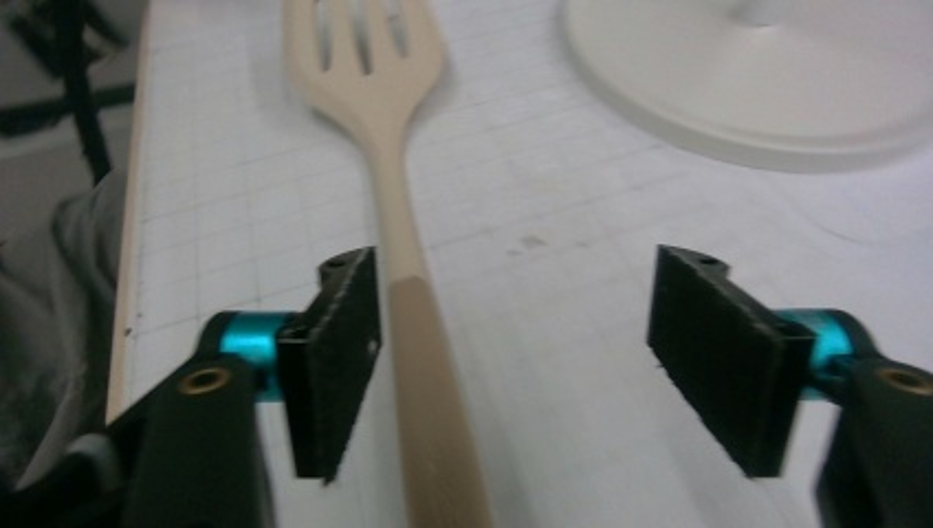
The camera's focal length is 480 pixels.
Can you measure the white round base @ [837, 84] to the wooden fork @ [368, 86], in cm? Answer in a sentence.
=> The vector from the white round base @ [837, 84] to the wooden fork @ [368, 86] has a length of 22.5cm.
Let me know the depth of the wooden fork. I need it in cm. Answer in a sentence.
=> From the lens, the wooden fork is about 23.2cm away.
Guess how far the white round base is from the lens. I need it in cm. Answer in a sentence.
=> The white round base has a depth from the camera of 22.7cm.
